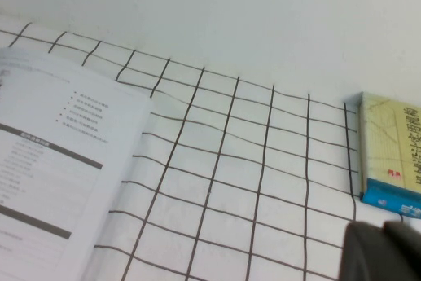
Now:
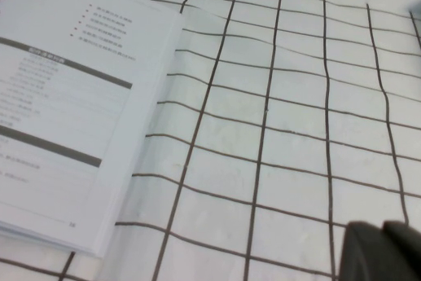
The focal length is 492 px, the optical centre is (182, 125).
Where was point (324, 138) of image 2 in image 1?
[252, 219]
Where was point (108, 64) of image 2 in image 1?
[85, 147]
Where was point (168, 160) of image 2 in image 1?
[124, 234]
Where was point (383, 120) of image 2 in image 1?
[302, 205]
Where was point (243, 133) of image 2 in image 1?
[188, 212]
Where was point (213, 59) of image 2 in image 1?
[172, 143]
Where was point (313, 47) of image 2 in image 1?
[256, 135]
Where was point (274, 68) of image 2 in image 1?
[221, 154]
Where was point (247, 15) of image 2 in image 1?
[207, 102]
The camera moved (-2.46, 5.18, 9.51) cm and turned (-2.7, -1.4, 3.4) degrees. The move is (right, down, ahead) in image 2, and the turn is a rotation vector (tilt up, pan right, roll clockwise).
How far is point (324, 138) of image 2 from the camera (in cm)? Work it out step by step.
Match in image 1: (252, 219)
Lens distortion: small
Corrected for the turn = (252, 219) rotated by (2.7, 1.4, -3.4) degrees = (268, 191)
Shift in x = 268 - 324 = -56 px
Pixels from centre = 268 - 182 = 86 px
Depth = (focal length * move right - pixels from centre * move ahead) / shift = (492 * (-2.46) - 86 * 9.51) / (-56) = (-1210.32 - 817.86) / (-56) = -2028.18 / (-56) = 36.2 cm
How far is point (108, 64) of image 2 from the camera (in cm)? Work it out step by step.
Match in image 1: (85, 147)
Lens distortion: small
Corrected for the turn = (85, 147) rotated by (2.7, 1.4, -3.4) degrees = (98, 129)
Shift in y = 129 - 64 = 65 px
Pixels from centre = 129 - 125 = 4 px
Depth = (focal length * move down - pixels from centre * move ahead) / shift = (492 * 5.18 - 4 * 9.51) / 65 = (2548.56 - 38.04) / 65 = 2510.52 / 65 = 38.6 cm
